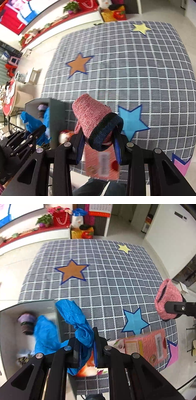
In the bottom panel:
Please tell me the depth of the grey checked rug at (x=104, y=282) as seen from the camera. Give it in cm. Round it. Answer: Looks like 37 centimetres.
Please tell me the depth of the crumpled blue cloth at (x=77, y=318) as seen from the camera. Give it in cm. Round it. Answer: Looks like 8 centimetres.
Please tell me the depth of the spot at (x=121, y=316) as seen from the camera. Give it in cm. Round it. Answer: Looks like 33 centimetres.
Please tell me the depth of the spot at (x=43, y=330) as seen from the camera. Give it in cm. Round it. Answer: Looks like 20 centimetres.
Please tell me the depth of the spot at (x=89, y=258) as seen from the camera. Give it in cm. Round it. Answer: Looks like 42 centimetres.
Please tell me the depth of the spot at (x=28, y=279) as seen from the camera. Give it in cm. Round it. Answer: Looks like 31 centimetres.
